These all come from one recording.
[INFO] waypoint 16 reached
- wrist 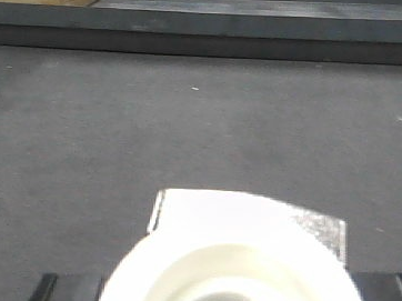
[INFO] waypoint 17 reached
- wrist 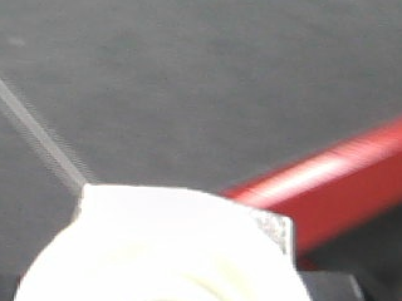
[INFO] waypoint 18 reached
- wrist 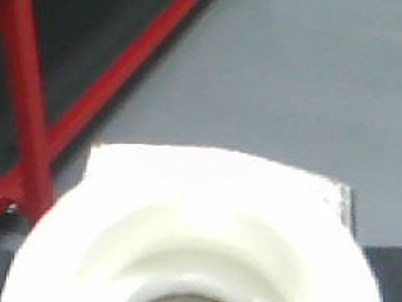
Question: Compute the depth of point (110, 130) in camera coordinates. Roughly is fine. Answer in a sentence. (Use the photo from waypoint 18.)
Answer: The range from the camera to point (110, 130) is 77 inches.

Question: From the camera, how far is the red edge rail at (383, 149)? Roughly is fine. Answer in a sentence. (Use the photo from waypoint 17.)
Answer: The red edge rail at (383, 149) appears at a camera distance of 26 inches.

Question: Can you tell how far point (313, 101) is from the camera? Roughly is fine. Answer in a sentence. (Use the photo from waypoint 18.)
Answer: In camera coordinates, point (313, 101) has a depth of 81 inches.

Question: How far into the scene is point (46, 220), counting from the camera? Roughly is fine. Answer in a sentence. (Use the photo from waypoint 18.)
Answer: The camera depth at point (46, 220) is 5 inches.

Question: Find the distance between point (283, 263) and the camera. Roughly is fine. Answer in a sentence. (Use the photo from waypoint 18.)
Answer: The depth of point (283, 263) is 5 inches.

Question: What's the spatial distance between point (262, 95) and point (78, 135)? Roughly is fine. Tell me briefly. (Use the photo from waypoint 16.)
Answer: Straight-line distance, point (262, 95) to point (78, 135): 11 inches.

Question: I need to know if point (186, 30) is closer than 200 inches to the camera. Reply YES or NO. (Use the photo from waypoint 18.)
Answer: YES

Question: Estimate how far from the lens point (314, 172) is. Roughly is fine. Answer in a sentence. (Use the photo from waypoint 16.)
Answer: Along the camera's viewing axis, point (314, 172) is 27 inches out.

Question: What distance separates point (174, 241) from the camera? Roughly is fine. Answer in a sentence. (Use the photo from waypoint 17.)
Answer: The camera is separated from point (174, 241) by 4 inches.

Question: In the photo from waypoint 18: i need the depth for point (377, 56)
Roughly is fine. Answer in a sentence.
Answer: From the lens, point (377, 56) is about 88 inches away.

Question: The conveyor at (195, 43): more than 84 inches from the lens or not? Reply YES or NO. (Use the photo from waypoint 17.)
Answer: NO

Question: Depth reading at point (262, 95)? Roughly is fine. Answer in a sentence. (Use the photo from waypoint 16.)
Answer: The camera sees point (262, 95) at a depth of 34 inches.

